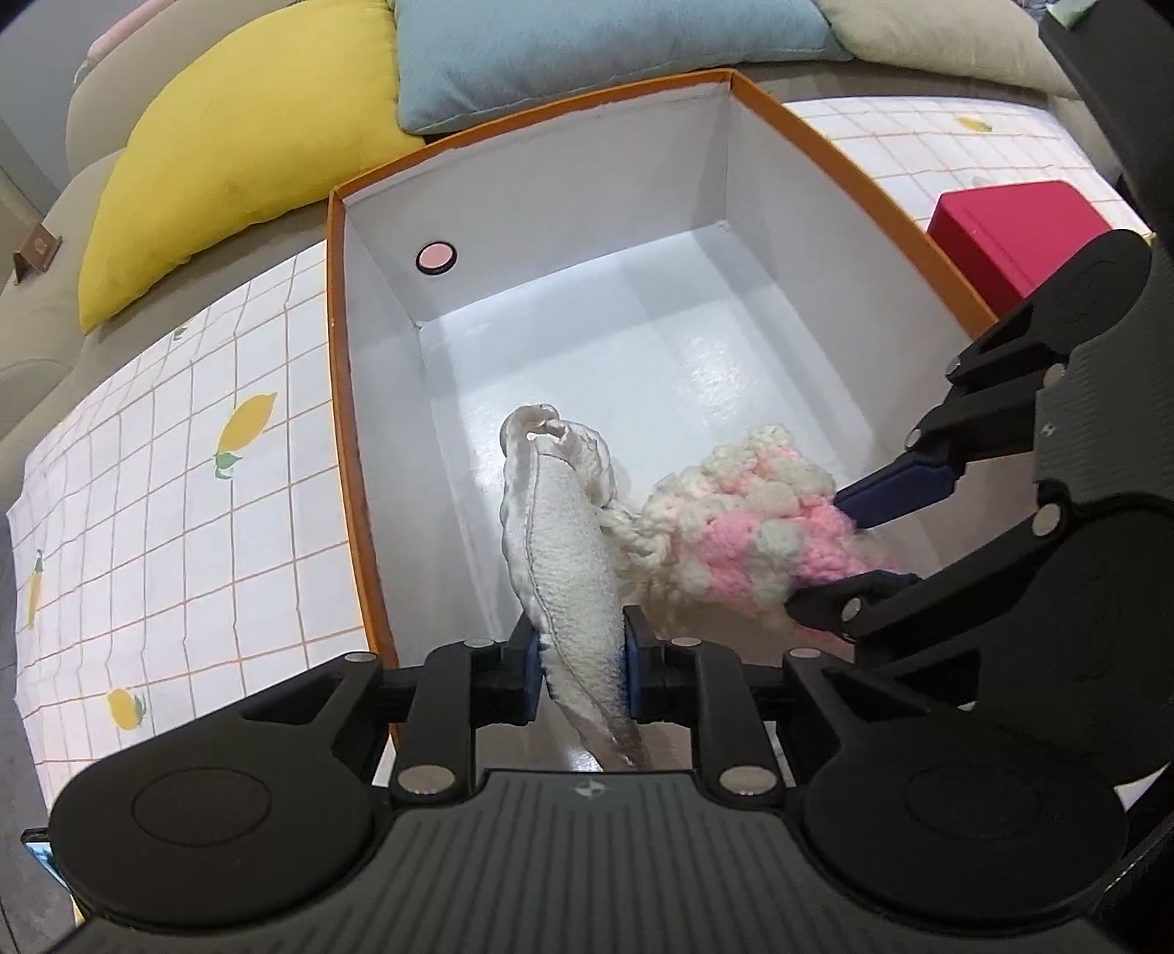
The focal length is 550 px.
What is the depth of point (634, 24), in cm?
32.6
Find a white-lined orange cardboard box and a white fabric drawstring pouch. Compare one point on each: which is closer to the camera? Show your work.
White-lined orange cardboard box: pixel (843, 183), depth ≈ 18.3 cm
White fabric drawstring pouch: pixel (565, 579), depth ≈ 12.8 cm
Comparison: 12.8 < 18.3
Closer: white fabric drawstring pouch
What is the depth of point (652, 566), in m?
0.177
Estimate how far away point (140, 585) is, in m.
0.282
